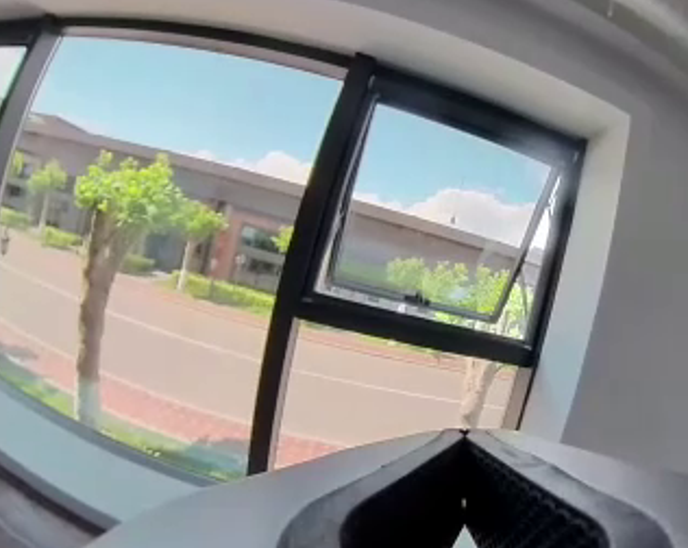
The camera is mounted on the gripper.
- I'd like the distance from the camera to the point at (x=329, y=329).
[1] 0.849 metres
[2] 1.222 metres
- 2
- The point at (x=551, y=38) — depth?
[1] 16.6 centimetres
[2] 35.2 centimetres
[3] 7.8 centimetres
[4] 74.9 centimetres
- 4
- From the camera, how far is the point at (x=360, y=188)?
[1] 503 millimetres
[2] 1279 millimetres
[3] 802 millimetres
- 2
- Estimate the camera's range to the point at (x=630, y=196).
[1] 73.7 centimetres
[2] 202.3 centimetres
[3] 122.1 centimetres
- 1
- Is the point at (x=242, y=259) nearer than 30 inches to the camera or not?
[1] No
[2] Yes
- 1
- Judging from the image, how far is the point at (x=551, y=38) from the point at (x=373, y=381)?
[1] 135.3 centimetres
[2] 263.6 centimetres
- 1
